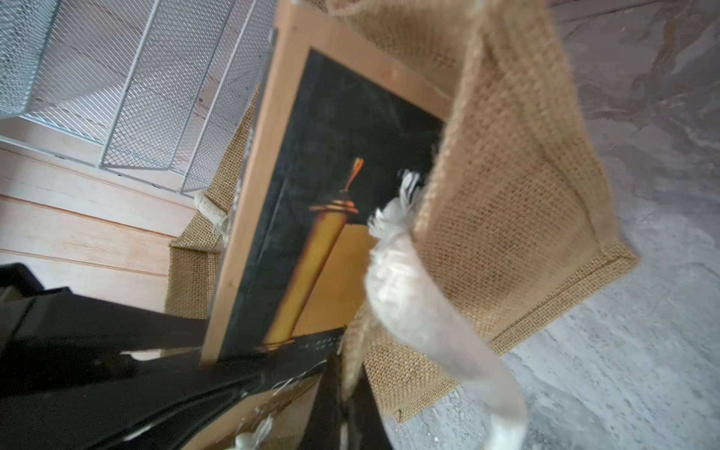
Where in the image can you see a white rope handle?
(421,304)

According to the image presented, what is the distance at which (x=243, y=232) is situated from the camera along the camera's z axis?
6.6 cm

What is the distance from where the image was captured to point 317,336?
103 millimetres

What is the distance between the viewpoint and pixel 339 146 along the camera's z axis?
0.208 ft

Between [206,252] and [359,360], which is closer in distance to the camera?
[359,360]

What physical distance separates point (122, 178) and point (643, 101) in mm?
568

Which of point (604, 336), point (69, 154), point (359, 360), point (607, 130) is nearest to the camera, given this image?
point (359, 360)

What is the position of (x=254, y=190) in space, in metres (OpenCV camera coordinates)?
(-0.023, -0.007, 0.062)

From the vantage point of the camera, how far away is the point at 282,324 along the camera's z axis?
91 mm

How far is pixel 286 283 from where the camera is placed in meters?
0.08

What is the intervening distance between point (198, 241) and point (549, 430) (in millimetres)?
320

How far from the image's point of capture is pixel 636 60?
20.8cm

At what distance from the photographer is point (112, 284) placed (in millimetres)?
383

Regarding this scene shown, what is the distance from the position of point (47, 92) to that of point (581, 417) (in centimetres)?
56.2

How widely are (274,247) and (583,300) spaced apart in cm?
24.3

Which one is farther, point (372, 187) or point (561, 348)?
point (561, 348)

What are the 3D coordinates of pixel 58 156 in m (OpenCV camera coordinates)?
(-0.355, -0.075, 0.310)

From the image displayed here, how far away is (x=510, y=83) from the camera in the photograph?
5.6 cm
